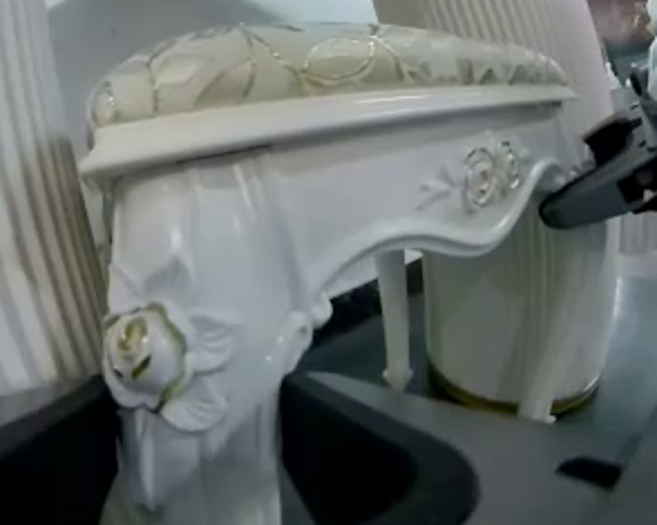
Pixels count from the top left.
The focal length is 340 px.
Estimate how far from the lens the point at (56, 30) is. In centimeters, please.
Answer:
Around 33.1 centimeters.
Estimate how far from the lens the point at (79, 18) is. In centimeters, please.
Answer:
Around 34.7 centimeters.
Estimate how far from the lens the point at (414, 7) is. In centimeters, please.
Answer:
Around 33.9 centimeters.
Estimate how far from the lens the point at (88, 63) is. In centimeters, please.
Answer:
Around 37.7 centimeters.
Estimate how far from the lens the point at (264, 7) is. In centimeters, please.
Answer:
Around 53.2 centimeters.
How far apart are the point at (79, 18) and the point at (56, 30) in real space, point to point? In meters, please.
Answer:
Around 0.042 meters.
